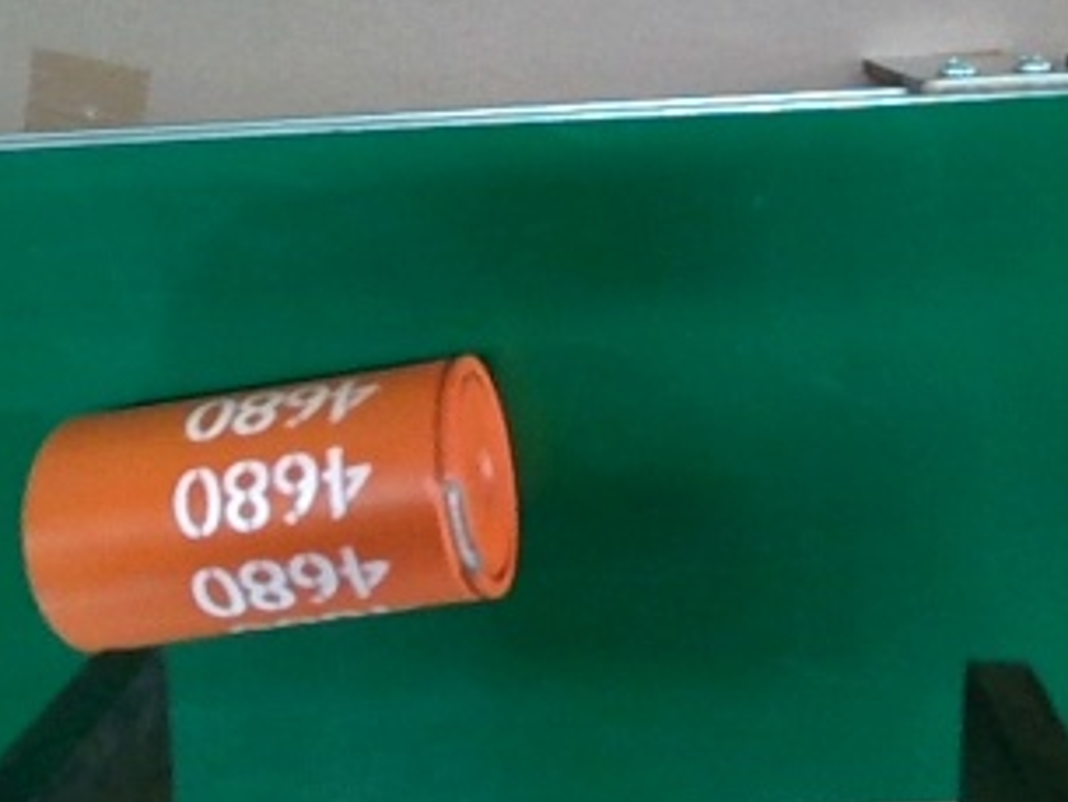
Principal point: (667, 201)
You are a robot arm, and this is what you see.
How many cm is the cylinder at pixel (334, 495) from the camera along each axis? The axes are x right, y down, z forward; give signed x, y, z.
(-5.7, 5.0, 23.3)
